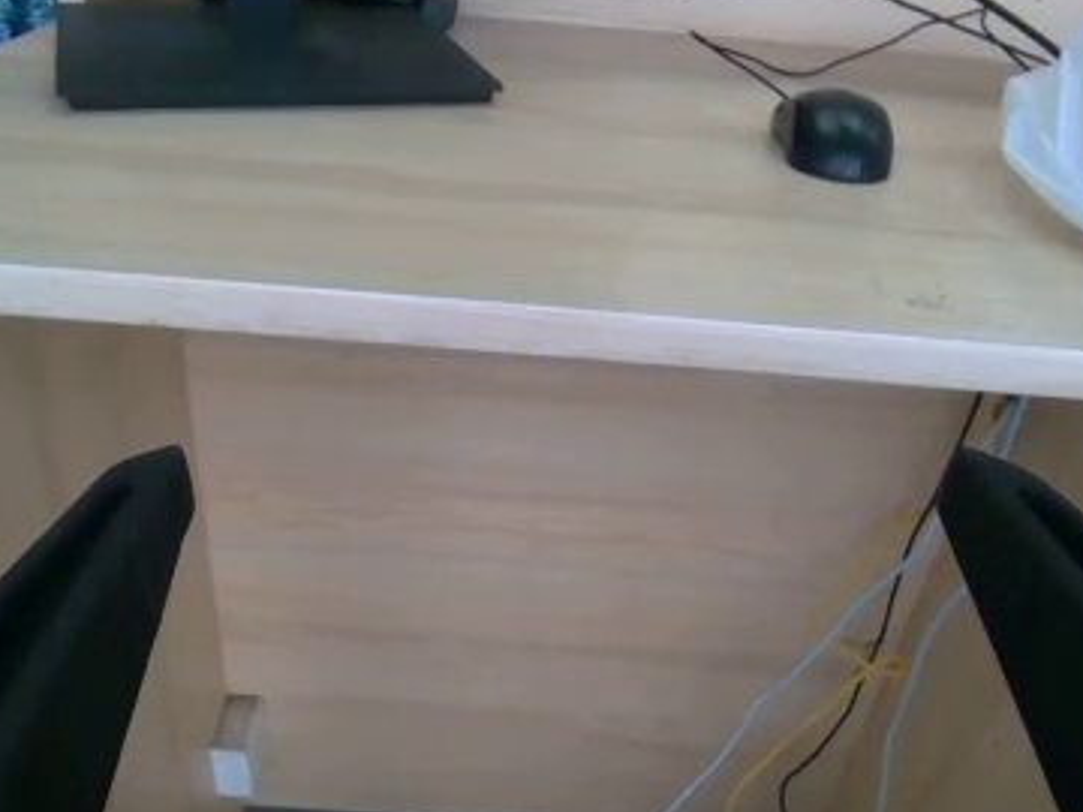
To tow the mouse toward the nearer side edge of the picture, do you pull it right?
yes

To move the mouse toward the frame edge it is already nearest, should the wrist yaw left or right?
left

